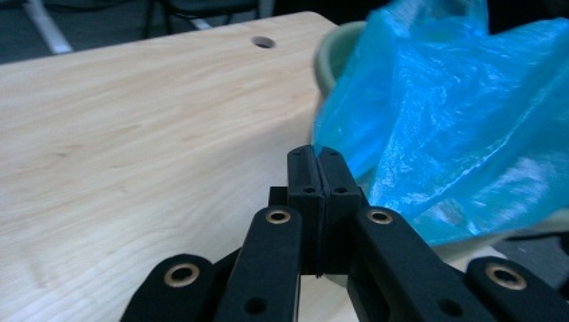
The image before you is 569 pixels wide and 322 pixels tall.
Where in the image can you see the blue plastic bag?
(443, 121)

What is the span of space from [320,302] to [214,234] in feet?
0.425

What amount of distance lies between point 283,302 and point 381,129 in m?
0.107

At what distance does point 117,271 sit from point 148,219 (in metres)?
0.057

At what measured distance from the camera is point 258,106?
0.468 meters

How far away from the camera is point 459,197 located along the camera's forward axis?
0.438ft

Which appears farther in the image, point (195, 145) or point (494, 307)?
point (195, 145)

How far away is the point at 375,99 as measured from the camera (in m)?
0.141

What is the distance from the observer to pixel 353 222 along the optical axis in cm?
7.6

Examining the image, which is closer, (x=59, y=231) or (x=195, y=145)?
(x=59, y=231)

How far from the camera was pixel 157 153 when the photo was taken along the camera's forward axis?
36.5cm

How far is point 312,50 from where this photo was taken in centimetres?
63.2

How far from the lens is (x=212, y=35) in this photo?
582mm

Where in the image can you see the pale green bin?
[332, 54]

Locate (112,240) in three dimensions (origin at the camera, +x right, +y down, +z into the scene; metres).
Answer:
(-0.170, 0.078, 0.285)

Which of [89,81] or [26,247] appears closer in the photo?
[26,247]

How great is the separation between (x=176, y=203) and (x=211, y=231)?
5.2cm

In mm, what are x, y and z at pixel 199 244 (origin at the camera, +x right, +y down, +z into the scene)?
(-88, 87, 302)

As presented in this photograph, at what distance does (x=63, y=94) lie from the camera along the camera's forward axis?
0.396m
